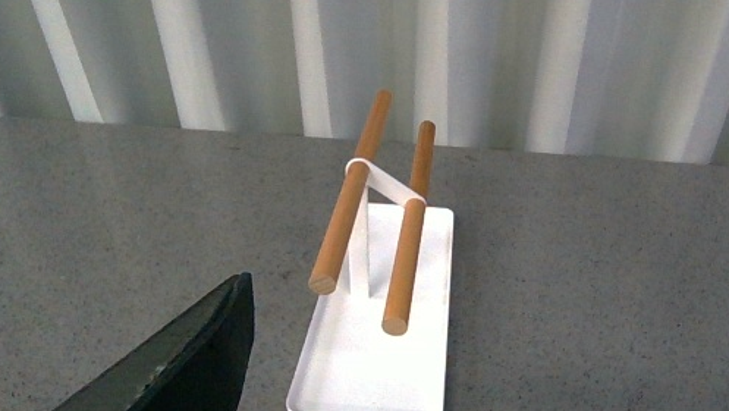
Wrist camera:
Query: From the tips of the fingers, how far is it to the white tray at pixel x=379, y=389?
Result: Estimated at 33.7 centimetres.
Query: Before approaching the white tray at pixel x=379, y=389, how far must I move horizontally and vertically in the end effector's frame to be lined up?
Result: It's 4.8 centimetres to the left and 26.5 centimetres down in the gripper's frame.
